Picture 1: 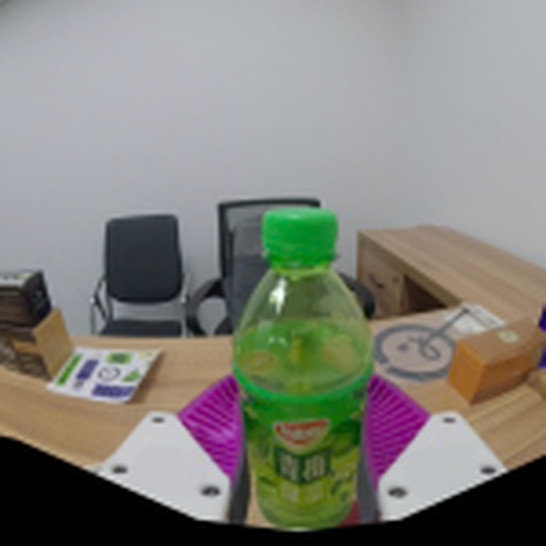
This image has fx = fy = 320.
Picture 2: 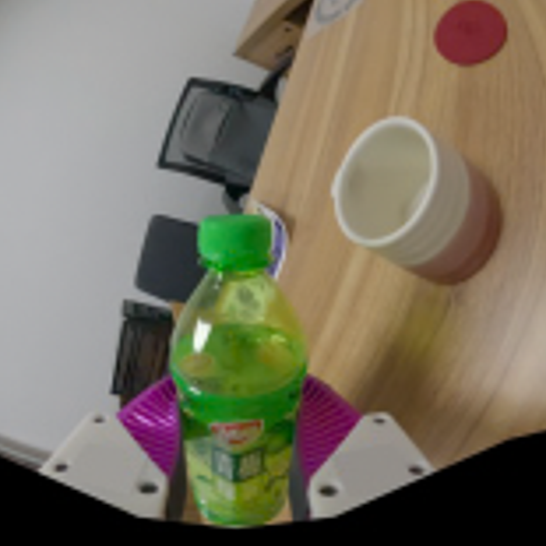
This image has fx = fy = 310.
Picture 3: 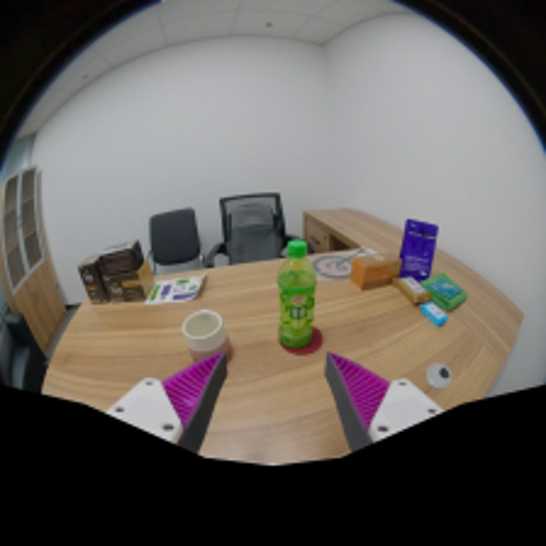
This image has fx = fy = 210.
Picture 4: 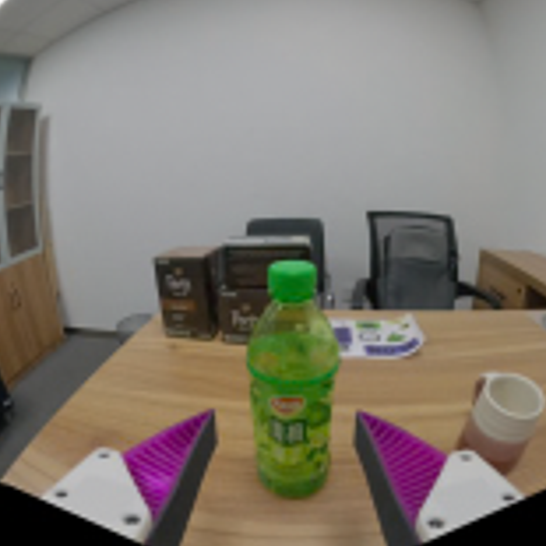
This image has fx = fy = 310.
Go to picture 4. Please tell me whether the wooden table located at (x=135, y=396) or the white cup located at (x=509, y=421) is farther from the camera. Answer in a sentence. The wooden table, it's more distant.
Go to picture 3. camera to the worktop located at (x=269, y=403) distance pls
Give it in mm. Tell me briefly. Approximately 289mm.
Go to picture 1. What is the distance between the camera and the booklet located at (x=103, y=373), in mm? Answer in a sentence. That's 434mm.
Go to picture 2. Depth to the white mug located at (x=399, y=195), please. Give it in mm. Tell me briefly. Depth: 213mm.
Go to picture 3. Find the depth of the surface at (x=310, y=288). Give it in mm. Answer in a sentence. The surface at (x=310, y=288) sits about 330mm away.
